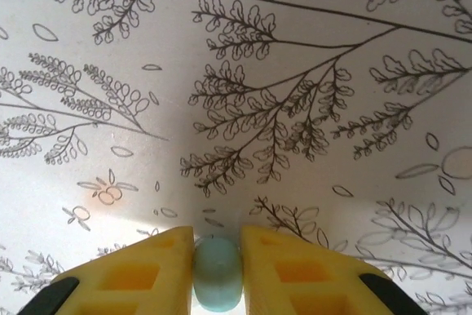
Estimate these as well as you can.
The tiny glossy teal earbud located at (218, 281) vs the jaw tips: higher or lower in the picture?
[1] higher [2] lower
2
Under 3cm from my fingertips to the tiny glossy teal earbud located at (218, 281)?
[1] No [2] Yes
2
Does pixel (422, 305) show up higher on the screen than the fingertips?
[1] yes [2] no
2
